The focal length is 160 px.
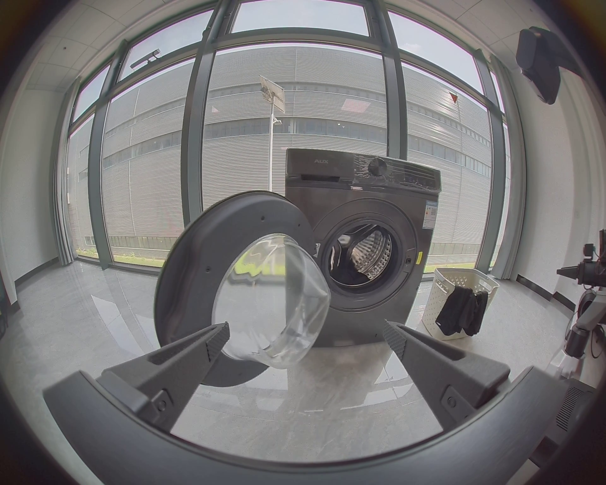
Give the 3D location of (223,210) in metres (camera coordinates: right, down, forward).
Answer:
(-0.120, -0.048, 0.234)

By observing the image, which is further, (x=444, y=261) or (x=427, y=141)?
(x=444, y=261)

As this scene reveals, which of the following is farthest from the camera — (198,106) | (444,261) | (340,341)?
(444,261)

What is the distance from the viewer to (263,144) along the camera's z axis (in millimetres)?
1054

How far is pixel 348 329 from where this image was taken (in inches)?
26.53

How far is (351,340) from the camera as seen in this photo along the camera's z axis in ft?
2.292

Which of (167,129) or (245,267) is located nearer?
(245,267)

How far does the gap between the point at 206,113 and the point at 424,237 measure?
1.633m

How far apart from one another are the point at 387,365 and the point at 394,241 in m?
0.574

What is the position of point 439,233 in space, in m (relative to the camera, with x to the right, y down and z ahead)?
(1.293, -0.079, 1.271)

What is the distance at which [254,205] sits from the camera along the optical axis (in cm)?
27.2

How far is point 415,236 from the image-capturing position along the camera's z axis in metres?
0.563

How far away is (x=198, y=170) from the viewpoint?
1.030 m

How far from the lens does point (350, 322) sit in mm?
663

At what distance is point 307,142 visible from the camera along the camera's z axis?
1.050m

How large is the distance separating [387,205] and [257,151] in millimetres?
971

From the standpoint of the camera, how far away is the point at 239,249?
10.29 inches

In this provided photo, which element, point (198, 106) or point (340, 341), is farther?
point (198, 106)

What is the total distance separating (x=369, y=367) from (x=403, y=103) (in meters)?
1.631

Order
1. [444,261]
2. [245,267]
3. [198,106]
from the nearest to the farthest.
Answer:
[245,267], [198,106], [444,261]

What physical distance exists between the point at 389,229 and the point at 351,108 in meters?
1.030

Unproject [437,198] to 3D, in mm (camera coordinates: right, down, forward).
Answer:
(528, -170, 520)

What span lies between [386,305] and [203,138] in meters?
1.603
